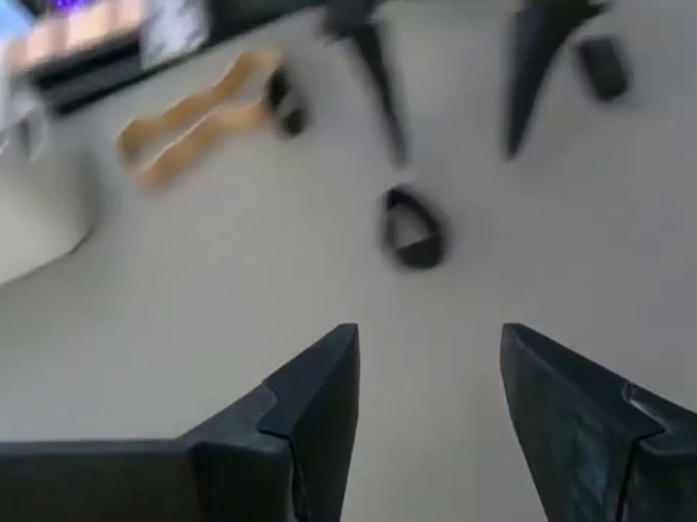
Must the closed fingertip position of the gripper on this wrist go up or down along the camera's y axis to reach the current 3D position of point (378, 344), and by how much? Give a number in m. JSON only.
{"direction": "down", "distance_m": 0.024}

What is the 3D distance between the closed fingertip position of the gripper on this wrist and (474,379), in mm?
129

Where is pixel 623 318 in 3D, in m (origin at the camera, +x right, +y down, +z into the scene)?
(0.136, 0.028, 0.220)

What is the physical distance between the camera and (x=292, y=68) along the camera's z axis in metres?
0.380

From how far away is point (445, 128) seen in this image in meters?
0.310

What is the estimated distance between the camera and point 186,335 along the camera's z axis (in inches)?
10.90

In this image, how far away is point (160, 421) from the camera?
0.832 ft

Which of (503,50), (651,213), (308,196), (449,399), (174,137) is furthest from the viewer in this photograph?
(174,137)

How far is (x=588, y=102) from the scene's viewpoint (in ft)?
0.959

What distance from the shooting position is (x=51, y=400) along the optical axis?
276mm

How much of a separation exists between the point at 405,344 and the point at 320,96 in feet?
0.681

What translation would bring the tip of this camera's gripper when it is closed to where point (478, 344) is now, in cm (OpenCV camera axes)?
(4.7, 2.2, 12.4)

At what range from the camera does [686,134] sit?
263 mm

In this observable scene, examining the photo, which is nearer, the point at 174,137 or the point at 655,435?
the point at 655,435

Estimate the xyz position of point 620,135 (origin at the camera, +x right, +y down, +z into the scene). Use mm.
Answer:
(166, -77, 274)

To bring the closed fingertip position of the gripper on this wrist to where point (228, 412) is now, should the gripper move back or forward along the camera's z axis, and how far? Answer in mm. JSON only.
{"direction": "back", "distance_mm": 40}

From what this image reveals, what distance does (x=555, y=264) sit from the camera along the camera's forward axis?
9.56 inches

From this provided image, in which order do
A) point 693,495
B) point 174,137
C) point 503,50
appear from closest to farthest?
1. point 693,495
2. point 503,50
3. point 174,137

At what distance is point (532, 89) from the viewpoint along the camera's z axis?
21.5cm

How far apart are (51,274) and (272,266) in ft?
0.514

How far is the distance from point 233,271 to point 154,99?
0.194 metres

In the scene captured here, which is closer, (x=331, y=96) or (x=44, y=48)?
(x=331, y=96)

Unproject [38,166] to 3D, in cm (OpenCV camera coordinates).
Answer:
(-18.9, -5.8, 30.3)

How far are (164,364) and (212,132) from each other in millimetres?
179

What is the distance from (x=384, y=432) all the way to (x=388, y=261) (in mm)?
94

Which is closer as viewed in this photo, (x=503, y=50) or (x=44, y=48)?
(x=503, y=50)

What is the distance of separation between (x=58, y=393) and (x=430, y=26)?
14.12 inches
